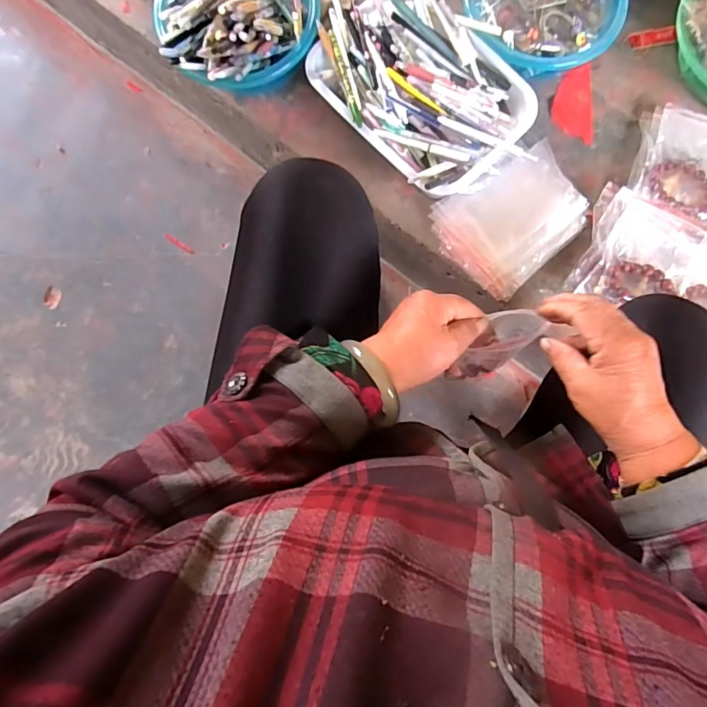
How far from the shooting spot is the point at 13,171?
889 millimetres

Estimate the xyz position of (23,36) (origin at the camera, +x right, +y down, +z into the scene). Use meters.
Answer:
(-0.638, -0.619, 0.957)

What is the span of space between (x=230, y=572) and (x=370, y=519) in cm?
6.4

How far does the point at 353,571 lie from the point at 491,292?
0.513 m

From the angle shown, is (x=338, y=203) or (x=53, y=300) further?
(x=53, y=300)

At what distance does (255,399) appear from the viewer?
335 millimetres

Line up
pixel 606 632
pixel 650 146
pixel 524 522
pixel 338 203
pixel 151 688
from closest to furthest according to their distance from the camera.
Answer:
pixel 151 688 < pixel 606 632 < pixel 524 522 < pixel 338 203 < pixel 650 146

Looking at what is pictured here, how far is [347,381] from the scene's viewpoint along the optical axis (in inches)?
13.12

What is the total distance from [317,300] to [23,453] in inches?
27.91

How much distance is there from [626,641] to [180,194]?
3.023 feet

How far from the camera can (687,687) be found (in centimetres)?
17.0

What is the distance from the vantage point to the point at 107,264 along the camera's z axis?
87.1 centimetres

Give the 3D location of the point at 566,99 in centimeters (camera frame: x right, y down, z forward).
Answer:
(32.5, -38.7, 68.0)

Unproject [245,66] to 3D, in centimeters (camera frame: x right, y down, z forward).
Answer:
(-14.4, -39.1, 64.4)

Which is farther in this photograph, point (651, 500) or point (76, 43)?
point (76, 43)

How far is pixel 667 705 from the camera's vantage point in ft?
0.533

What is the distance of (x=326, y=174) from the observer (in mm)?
384

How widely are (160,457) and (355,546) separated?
0.512ft

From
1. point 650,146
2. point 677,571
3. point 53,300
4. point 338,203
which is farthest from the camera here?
point 53,300

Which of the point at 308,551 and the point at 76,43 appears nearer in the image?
the point at 308,551

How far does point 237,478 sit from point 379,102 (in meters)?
0.549

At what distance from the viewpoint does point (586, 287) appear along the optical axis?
60.5 cm

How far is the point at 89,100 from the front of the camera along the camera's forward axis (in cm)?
90.9
